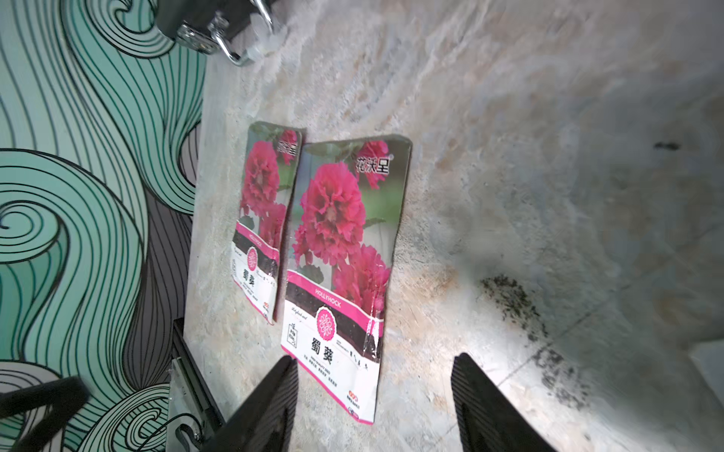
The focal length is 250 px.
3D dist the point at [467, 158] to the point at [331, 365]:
16 centimetres
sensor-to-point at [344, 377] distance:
18 centimetres
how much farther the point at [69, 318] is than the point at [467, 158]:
26 centimetres
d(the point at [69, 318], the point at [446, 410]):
56 centimetres
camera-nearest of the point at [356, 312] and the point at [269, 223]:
the point at [356, 312]
